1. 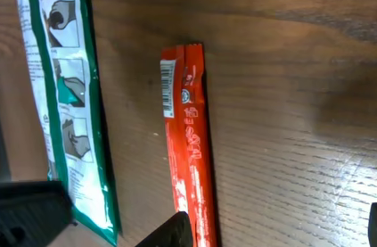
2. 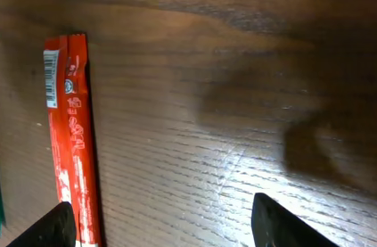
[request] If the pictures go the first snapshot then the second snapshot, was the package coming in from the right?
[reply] Yes.
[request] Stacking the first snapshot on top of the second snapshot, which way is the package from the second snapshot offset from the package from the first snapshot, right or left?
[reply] Left.
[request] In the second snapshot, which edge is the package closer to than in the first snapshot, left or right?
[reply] Left.
